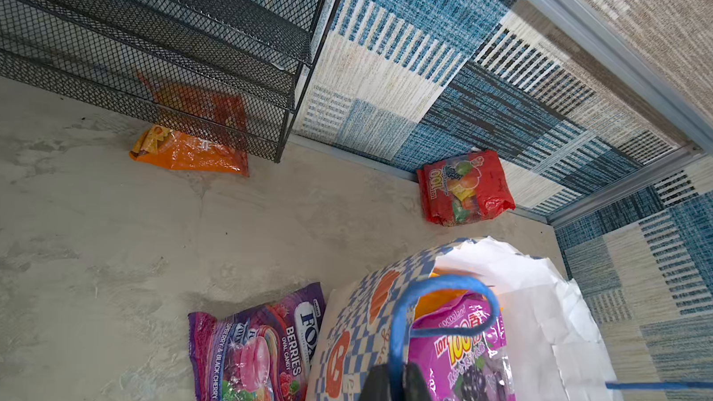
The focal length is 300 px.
**I'm curious how wide the orange chips packet seen at (188, 155) is.**
4.5cm.

**Please tell me the depth of the red packet seen at (466, 188) as seen from the camera.**
58.4cm.

**What distance separates the orange chips packet seen at (188, 155) from the camera?**
41.5cm.

